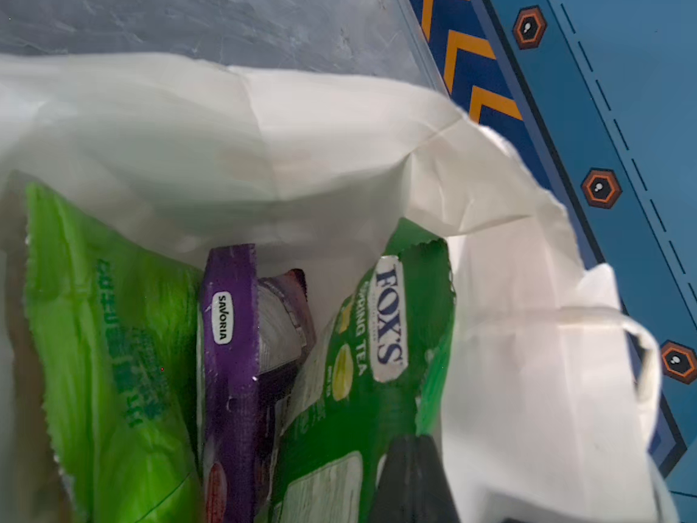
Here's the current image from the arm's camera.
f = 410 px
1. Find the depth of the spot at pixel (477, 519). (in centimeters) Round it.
~13 centimeters
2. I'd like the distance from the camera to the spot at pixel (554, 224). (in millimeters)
~115 millimeters
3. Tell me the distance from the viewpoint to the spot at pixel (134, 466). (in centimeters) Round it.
~14 centimeters
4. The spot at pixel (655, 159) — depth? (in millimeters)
~367 millimeters
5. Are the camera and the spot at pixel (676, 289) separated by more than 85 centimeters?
no
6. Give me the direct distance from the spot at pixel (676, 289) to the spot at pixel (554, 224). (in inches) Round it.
~16 inches
